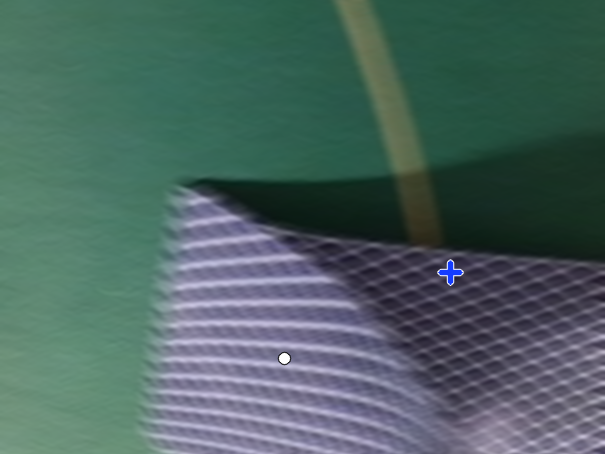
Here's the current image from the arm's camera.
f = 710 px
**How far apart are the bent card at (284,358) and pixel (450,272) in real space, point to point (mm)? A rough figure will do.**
29

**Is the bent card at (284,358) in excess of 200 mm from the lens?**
No.

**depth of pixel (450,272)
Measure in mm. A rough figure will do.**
109

